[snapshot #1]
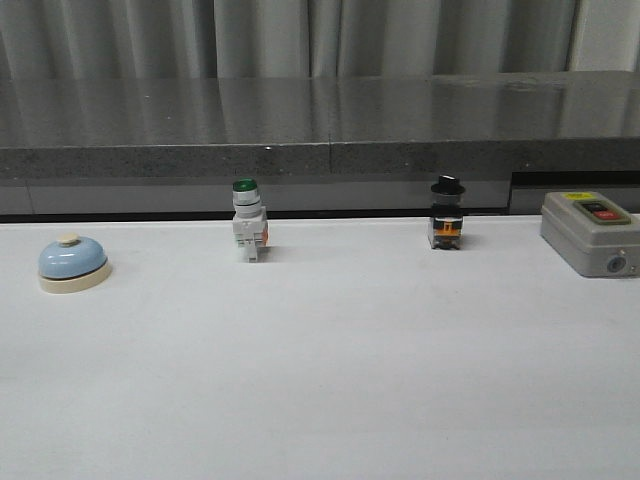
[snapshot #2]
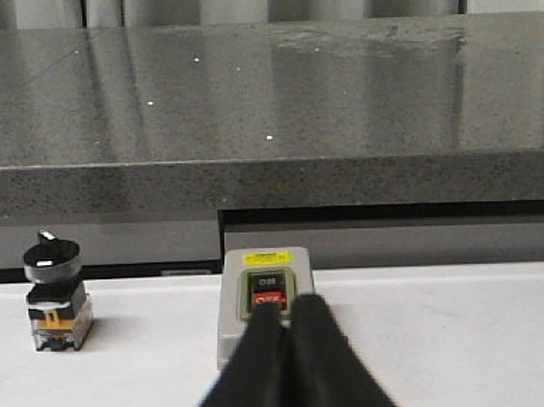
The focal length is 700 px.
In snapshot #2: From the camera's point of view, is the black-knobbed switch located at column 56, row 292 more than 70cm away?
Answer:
no
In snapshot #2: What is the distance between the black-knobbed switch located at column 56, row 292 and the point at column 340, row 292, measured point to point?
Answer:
approx. 20.1cm
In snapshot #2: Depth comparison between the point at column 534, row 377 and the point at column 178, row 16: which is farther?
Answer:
the point at column 178, row 16
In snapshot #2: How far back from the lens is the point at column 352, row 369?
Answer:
approx. 9.0cm
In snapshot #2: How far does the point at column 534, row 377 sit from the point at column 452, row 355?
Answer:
approx. 4.9cm
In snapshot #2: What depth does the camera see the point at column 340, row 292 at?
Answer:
approx. 52.2cm
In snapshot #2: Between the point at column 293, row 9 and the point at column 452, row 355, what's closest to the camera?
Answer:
the point at column 452, row 355
